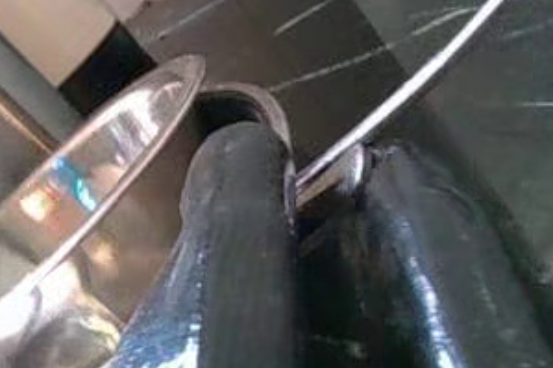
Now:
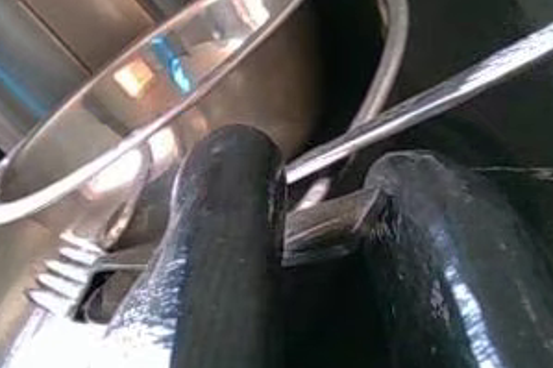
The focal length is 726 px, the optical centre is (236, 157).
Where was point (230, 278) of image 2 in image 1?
on the gripper
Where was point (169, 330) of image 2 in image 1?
on the gripper
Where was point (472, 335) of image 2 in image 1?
on the gripper
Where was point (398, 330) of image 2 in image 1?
on the gripper
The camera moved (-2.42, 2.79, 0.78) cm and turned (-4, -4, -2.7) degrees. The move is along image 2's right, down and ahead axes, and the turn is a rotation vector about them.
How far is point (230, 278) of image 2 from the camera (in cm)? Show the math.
Match in image 1: it moves with the camera, so can't triangulate
Estimated depth ≈ 6.5 cm
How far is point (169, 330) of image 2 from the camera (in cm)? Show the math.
Match in image 1: it moves with the camera, so can't triangulate
Estimated depth ≈ 6.0 cm
